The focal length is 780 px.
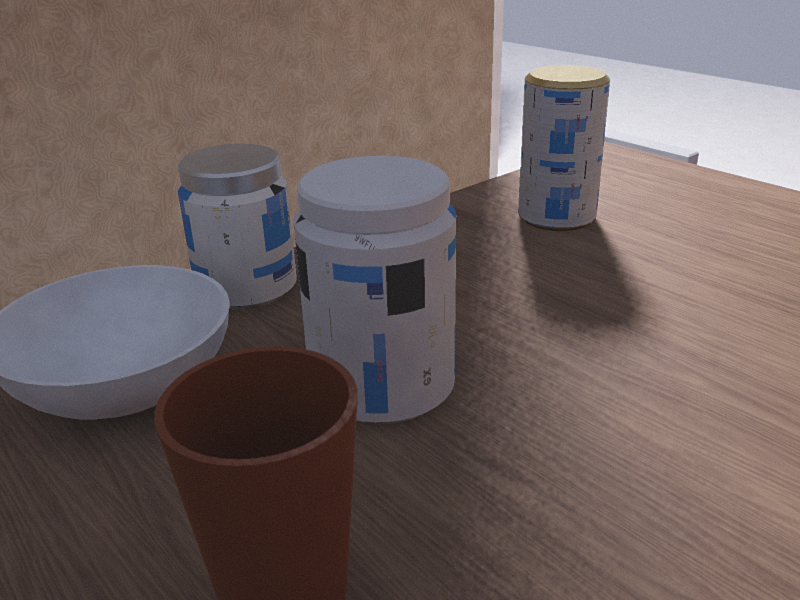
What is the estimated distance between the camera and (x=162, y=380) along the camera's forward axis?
1.320 feet

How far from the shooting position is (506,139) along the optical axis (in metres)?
3.808

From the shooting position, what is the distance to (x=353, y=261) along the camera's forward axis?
0.371 meters

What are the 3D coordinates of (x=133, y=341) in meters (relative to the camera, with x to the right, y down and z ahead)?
(-0.169, 0.026, 0.495)

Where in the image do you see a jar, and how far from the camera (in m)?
[238,221], 0.505 m

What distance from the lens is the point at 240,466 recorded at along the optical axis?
0.787 feet

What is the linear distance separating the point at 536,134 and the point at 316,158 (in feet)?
0.969

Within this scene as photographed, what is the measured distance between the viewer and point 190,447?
0.287 meters

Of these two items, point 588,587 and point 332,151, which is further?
point 332,151

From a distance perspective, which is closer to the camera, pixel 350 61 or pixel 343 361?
pixel 343 361

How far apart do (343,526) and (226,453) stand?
57 mm

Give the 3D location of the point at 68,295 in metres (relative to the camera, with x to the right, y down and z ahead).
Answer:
(-0.207, -0.003, 0.488)

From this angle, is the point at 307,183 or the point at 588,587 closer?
the point at 588,587

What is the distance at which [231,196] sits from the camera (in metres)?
0.501

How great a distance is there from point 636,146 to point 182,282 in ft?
5.796

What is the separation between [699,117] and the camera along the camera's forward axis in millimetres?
4053

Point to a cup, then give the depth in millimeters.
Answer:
(268, 500), 250 millimeters

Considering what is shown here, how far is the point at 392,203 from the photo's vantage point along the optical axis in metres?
0.364
